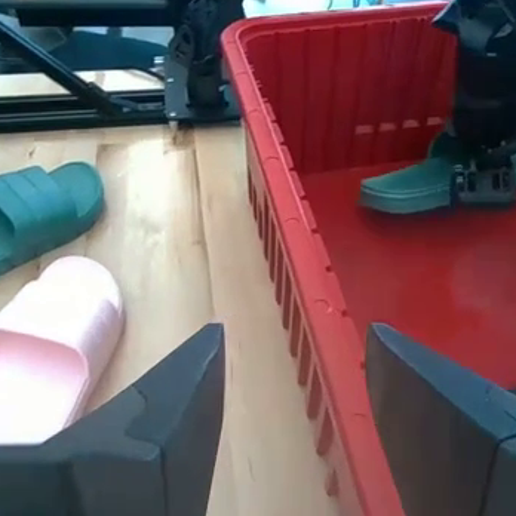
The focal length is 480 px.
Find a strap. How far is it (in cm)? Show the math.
Location: (24, 193)
Edge pixels: (0, 177), (53, 230)
Apparent size = sqrt((53 - 0)^2 + (230 - 177)^2) = 75 px
Actual size ≈ 8.5 cm
Distance = focal length * actual size / apparent size = 480 * 8.5 / 75 = 54.4 cm
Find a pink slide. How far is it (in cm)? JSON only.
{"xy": [49, 337], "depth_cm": 39.5}
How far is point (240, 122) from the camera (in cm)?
74.1
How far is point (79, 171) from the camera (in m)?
0.594
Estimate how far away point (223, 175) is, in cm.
64.9
